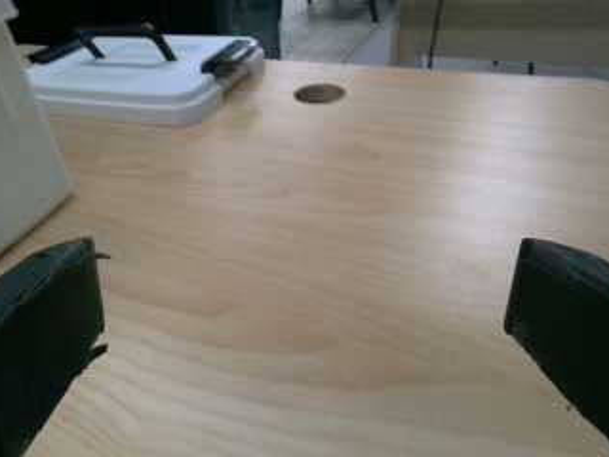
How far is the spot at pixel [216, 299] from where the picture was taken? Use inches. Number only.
8.0
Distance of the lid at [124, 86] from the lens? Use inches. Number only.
14.4
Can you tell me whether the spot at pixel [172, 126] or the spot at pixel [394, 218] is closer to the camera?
spot at pixel [394, 218]
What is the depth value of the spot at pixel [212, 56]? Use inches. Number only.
15.3
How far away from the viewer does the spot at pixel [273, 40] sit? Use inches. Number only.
77.8
